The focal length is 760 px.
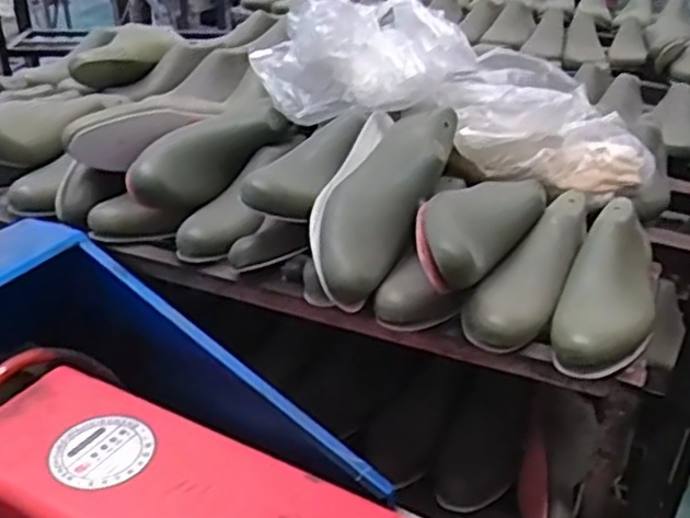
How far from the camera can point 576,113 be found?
99.6 cm

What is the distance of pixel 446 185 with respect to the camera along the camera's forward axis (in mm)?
915

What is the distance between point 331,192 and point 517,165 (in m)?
0.258

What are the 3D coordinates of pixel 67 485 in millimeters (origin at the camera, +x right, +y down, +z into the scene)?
(-248, 203, 665)

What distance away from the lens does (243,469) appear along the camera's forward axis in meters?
0.691

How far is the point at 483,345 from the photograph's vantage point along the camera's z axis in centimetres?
73.7

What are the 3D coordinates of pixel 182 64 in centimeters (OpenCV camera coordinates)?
(-27.8, -33.3, 129.7)

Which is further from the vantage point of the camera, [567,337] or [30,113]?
[30,113]

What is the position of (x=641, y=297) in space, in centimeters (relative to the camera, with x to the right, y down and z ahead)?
(30.1, 3.9, 77.4)

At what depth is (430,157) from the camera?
2.676 feet

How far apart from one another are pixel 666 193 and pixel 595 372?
1.336 feet

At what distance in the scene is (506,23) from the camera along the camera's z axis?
5.837ft

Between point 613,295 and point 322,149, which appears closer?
point 613,295

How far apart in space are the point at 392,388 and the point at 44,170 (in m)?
0.546

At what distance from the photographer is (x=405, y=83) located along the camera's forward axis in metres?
0.905

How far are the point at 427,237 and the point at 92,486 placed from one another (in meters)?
0.386

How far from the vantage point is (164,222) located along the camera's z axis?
0.907 m

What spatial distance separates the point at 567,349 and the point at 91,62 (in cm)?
89.7

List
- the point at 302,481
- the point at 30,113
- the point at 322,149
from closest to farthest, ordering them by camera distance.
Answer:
1. the point at 302,481
2. the point at 322,149
3. the point at 30,113

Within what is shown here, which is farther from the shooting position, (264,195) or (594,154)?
(594,154)

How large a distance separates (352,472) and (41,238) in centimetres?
45.1

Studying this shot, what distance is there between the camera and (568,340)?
721 mm

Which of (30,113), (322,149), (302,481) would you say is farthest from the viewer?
(30,113)
